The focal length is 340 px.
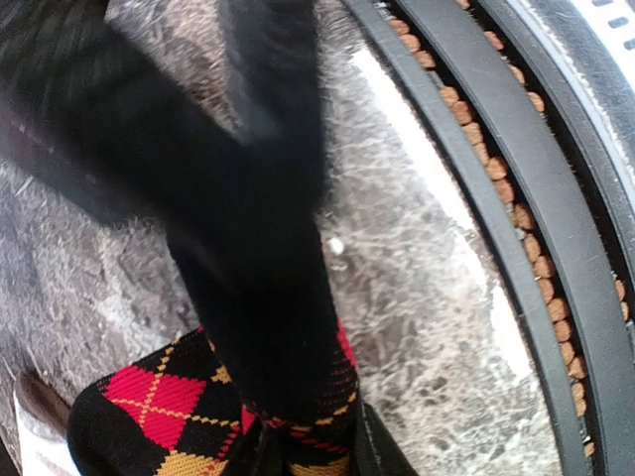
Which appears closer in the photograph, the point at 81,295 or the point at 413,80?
the point at 413,80

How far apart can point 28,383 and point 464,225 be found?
8.47 inches

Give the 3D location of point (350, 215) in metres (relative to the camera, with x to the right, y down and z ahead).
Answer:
(0.013, -0.007, 0.102)

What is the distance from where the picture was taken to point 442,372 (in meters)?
0.095

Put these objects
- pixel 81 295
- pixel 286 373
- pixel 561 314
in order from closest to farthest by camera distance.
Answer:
pixel 286 373, pixel 561 314, pixel 81 295

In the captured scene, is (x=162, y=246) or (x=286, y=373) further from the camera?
(x=162, y=246)

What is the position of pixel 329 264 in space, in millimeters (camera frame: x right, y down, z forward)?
(6, 7, 103)

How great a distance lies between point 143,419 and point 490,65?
178 mm

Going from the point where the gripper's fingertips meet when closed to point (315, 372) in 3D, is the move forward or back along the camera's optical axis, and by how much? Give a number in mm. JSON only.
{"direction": "back", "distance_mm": 19}

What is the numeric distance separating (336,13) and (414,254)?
90mm

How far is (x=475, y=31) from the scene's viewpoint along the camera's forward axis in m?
0.096

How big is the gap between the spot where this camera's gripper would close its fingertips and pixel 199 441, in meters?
0.045

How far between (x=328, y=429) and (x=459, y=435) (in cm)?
5.1

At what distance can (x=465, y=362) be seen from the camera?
3.68 inches

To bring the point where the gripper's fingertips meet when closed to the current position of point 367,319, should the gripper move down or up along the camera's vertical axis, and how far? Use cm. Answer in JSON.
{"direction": "up", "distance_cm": 3.0}

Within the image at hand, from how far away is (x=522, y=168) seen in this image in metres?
0.092

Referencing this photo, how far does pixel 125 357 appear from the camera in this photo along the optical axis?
11.6 centimetres

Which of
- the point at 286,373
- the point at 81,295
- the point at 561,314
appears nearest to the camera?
the point at 286,373

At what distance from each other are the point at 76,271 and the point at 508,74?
0.184m

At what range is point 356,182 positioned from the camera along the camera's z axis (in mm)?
102

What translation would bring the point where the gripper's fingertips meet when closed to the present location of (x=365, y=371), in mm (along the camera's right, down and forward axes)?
(15, -13, 7)

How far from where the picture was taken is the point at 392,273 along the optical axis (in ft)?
0.325

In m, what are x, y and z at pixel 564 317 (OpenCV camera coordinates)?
(0.087, 0.027, 0.092)

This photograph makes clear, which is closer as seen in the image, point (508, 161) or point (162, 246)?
point (508, 161)

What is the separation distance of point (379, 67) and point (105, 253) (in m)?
0.123

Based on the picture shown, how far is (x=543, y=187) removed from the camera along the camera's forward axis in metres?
0.091

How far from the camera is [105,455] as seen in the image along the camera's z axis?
107 mm
